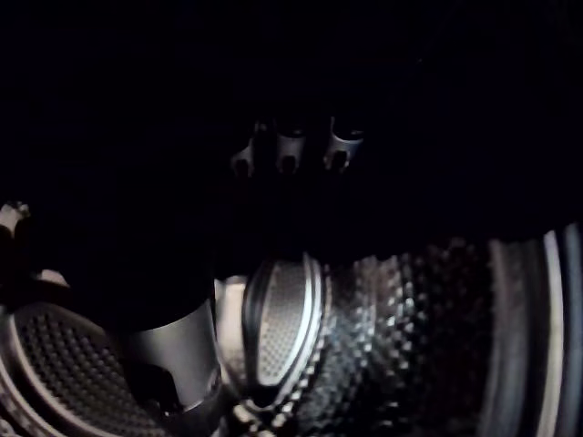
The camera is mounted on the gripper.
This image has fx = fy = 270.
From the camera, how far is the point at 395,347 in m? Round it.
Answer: 0.33 meters
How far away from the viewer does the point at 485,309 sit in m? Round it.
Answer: 0.21 meters
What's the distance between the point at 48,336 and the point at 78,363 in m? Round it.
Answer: 0.05 meters
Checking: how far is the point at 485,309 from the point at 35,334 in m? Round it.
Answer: 0.46 meters
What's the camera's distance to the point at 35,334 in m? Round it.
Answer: 0.32 meters
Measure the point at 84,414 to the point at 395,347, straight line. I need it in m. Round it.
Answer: 0.40 meters
